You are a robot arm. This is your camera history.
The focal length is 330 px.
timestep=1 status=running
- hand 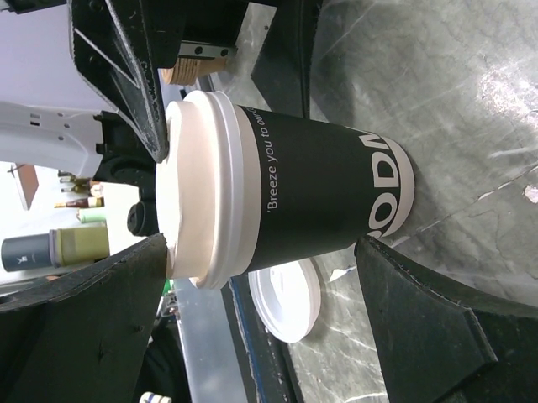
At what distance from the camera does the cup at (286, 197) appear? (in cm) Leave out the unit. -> 12.8
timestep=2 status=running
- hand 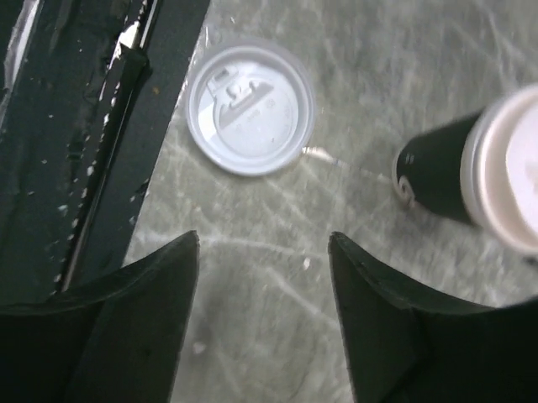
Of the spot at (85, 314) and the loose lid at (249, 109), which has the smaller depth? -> spot at (85, 314)
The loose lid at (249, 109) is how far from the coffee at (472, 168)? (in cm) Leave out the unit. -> 15.0
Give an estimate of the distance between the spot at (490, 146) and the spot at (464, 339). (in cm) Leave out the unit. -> 14.3
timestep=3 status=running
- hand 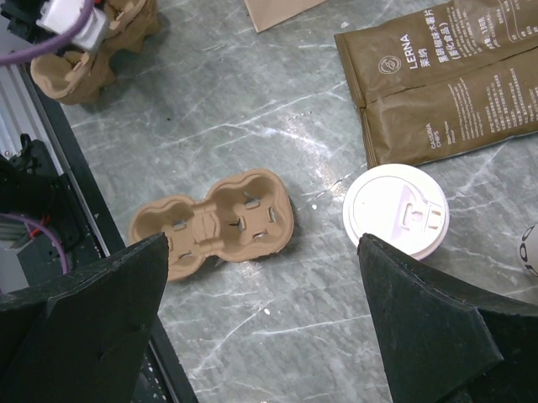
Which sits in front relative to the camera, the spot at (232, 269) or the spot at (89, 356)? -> spot at (89, 356)
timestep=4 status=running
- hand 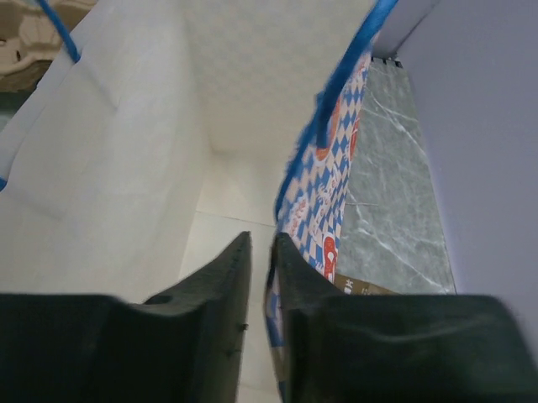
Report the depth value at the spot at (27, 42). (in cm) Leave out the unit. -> 35.5
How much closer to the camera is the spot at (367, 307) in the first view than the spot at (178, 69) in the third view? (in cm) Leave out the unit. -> 37.6
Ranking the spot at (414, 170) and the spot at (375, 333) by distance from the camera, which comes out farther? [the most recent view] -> spot at (414, 170)
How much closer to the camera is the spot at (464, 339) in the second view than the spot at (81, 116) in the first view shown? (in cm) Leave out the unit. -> 34.5
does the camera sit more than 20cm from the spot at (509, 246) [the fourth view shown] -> yes
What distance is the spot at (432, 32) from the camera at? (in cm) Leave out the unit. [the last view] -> 57.2
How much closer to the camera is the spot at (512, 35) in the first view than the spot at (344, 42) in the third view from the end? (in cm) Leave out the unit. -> 12.9
